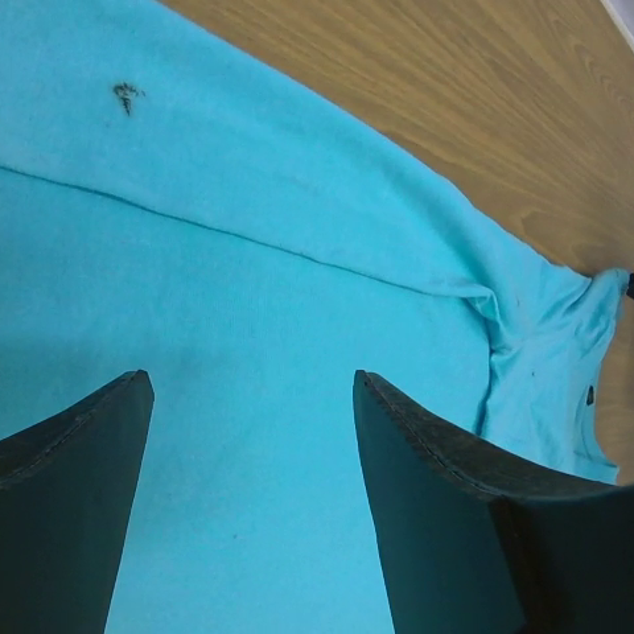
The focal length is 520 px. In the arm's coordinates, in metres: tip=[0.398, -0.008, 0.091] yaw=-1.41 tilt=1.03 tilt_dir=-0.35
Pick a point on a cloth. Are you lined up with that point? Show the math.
Cloth: at (134, 198)
Spot straight below the gripper: (138, 359)
Error right in the picture ≈ -0.002 m
Error up in the picture ≈ 0.063 m
Picture right, in the arm's axes = (cos(yaw), sin(yaw)) = (cos(-1.41), sin(-1.41)) = (0.160, -0.987)
Picture up, in the arm's axes = (-sin(yaw), cos(yaw)) = (0.987, 0.160)
Move = error right × picture right + error up × picture up = -0.002 × (0.160, -0.987) + 0.063 × (0.987, 0.160) = (0.062, 0.012) m
Target = tip + move = (0.398, -0.008) + (0.062, 0.012) = (0.460, 0.004) m
Distance to move = √(0.062² + 0.012²) = 0.063 m
Lined up (within 0.02 m)? 0.063 ≥ 0.02, so no
